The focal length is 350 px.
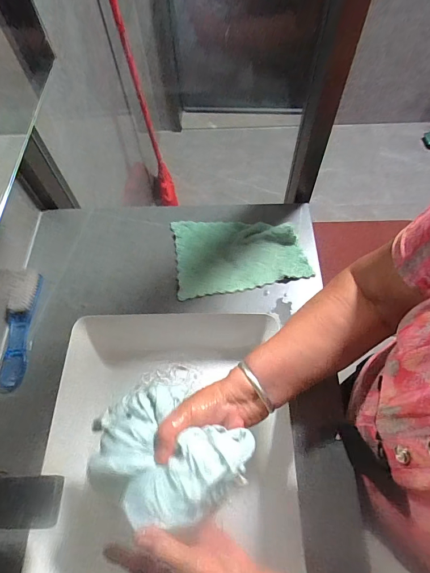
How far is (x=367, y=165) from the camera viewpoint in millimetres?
1441

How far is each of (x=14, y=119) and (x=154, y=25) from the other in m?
0.895

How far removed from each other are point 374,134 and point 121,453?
1.529m

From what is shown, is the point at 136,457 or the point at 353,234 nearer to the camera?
the point at 136,457

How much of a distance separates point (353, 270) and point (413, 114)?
1.283m

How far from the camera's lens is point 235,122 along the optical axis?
5.310ft

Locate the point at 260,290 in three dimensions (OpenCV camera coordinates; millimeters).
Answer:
(74, 6, 566)

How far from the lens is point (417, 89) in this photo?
1.247 m

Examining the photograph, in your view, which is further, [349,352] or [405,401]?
[349,352]

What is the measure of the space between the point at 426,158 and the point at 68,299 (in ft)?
4.778

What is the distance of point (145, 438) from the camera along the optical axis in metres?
0.385

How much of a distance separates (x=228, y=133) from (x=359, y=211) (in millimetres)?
698

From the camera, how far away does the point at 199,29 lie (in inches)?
32.08

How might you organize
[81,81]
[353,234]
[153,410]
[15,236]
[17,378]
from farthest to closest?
1. [353,234]
2. [81,81]
3. [15,236]
4. [17,378]
5. [153,410]

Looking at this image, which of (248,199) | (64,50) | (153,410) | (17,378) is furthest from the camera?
(248,199)

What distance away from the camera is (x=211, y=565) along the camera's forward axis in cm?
34.0

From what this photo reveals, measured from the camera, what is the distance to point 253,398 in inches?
16.60

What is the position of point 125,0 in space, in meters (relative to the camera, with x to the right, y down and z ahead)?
(-0.291, -0.926, 1.123)

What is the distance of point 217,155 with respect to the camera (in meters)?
1.629

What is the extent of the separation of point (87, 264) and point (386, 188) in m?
1.284

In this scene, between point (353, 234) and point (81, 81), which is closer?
point (81, 81)

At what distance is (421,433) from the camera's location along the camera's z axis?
288 millimetres

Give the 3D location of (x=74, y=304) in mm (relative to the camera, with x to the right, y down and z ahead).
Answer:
(-233, 30, 575)
